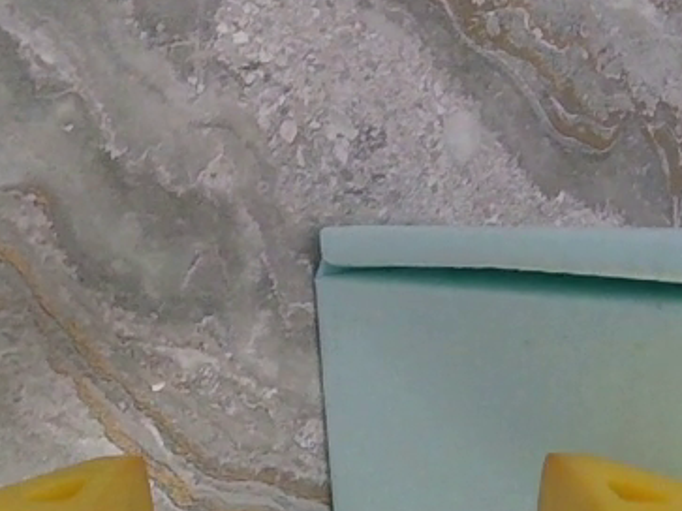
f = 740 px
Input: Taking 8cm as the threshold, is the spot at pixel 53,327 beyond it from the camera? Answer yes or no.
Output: Yes
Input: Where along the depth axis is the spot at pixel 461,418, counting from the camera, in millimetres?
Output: It's roughly 124mm from the lens.
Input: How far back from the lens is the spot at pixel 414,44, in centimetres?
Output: Roughly 15.7cm.
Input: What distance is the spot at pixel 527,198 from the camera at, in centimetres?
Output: The spot at pixel 527,198 sits about 18.2cm away.
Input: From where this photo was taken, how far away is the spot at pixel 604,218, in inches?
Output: 8.0in, roughly.
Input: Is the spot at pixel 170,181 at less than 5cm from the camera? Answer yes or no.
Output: No
